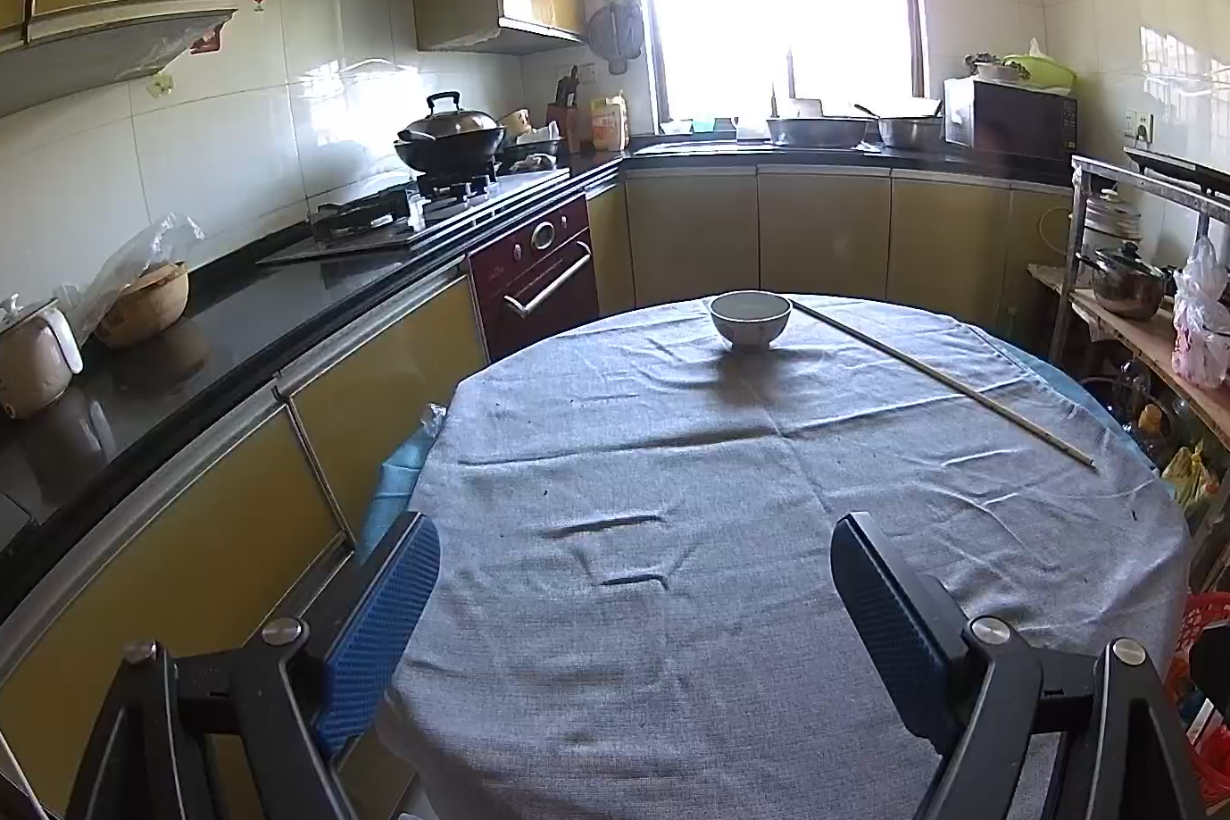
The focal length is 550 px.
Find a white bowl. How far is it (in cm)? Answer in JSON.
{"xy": [748, 318], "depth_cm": 75.8}
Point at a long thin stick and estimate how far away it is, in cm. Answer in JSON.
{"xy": [808, 310], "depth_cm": 84.2}
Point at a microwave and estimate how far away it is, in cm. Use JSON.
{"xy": [986, 116], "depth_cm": 140.6}
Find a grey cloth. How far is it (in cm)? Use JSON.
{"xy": [639, 693], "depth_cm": 31.6}
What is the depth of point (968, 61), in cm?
146.4
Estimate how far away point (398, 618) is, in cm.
9.0
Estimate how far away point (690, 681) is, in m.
0.321
